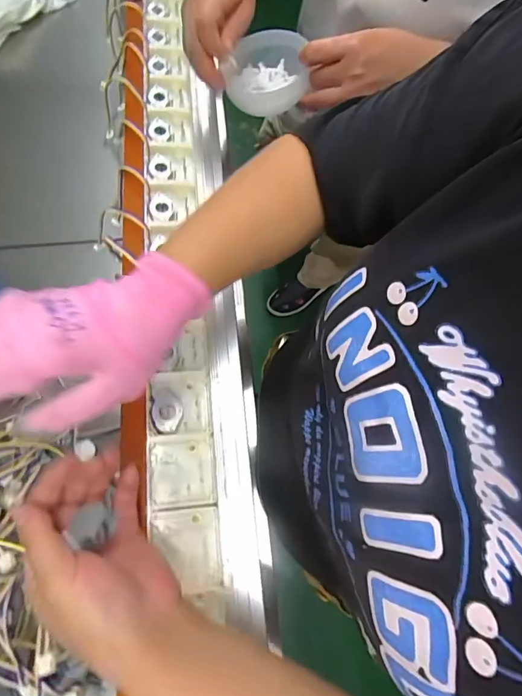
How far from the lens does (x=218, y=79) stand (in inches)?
15.66

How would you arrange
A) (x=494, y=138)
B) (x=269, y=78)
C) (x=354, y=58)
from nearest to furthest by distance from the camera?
(x=494, y=138) → (x=354, y=58) → (x=269, y=78)

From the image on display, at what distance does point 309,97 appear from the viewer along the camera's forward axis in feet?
1.379

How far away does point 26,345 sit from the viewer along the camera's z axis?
213 millimetres

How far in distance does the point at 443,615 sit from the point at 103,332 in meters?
0.207

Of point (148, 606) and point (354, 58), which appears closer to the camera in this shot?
point (148, 606)

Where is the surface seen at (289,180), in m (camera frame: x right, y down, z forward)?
(0.021, -0.129, 0.314)

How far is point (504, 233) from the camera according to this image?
0.188 meters

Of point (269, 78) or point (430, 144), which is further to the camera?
point (269, 78)

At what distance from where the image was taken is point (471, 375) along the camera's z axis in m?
0.206

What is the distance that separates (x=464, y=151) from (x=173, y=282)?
17.3cm

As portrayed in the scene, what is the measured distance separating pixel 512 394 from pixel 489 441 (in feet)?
0.074

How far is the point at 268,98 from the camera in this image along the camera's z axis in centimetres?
42.0

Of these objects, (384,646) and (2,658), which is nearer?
(384,646)

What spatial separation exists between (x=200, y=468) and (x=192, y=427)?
0.033 meters

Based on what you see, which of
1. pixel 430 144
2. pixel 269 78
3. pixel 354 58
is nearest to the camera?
pixel 430 144

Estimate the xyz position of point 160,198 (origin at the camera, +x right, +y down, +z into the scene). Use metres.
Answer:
(-0.104, -0.154, 0.416)

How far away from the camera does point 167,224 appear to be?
40.4 cm

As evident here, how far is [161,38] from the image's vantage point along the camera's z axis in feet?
1.573

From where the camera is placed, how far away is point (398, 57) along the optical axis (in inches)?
15.01

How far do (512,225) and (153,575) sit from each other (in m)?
0.262

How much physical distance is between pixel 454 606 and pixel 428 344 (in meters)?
0.112

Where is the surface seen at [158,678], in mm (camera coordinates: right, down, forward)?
(-50, 155, 219)
